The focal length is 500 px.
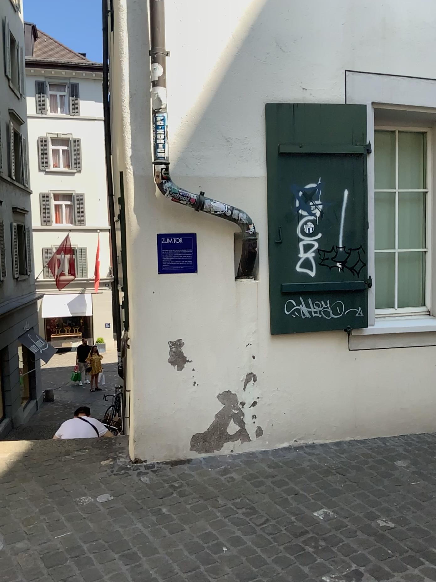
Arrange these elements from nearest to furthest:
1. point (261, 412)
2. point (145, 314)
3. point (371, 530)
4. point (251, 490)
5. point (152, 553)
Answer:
point (152, 553) < point (371, 530) < point (251, 490) < point (145, 314) < point (261, 412)

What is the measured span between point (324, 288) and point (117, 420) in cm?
231

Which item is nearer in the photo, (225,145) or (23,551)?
(23,551)

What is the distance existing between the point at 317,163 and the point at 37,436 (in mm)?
3306

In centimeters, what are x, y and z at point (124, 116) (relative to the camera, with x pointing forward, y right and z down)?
(341, -63, -118)

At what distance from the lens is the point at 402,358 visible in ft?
13.2

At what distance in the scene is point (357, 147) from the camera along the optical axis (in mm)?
3710

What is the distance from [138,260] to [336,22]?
2.26m

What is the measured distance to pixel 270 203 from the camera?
143 inches

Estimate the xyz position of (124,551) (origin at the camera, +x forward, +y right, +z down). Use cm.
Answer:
(244, -45, 127)

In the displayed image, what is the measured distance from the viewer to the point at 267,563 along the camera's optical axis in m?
2.35

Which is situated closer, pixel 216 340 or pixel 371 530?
pixel 371 530

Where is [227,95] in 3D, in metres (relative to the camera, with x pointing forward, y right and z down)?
(3.53, 0.07, -1.37)

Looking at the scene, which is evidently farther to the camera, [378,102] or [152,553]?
[378,102]

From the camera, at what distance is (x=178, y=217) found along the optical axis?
3.50m

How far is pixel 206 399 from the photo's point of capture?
3598 millimetres

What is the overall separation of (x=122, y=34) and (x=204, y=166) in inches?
40.0

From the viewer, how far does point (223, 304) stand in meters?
3.61

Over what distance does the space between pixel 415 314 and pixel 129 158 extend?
2.71 m

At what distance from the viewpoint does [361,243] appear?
12.5 feet

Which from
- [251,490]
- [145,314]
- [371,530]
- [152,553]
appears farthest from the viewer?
[145,314]

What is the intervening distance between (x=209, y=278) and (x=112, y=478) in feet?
4.88

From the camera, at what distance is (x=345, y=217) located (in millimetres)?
3729
